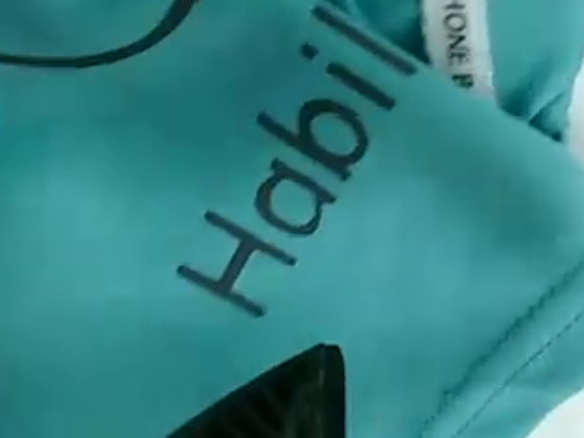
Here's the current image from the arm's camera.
In this image, the depth of the folded teal shirt at pixel (116, 175) is roughly 6 inches.
Relative to the camera, point (66, 12) sits at a depth of 6 inches.
From where the picture was taken, point (429, 410) is about 7 inches away.
